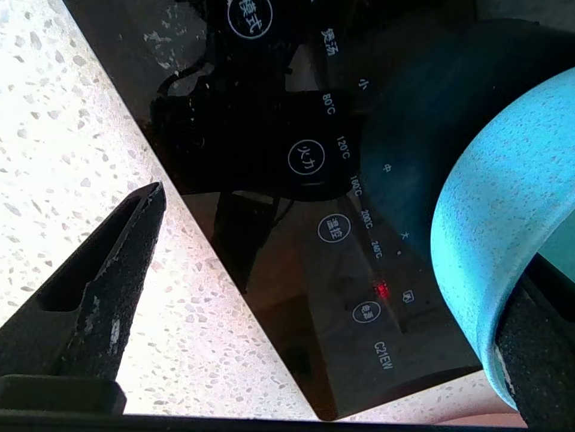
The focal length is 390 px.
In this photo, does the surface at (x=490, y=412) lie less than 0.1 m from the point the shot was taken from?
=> no
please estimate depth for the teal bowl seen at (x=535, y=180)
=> About 0.094 m.
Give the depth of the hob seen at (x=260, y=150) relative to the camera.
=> Approximately 0.126 m.
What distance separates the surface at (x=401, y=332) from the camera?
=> Roughly 0.178 m from the viewpoint.
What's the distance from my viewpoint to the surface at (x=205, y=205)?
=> I'd estimate 0.134 m.
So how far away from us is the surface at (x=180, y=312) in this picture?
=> The depth is 0.162 m.
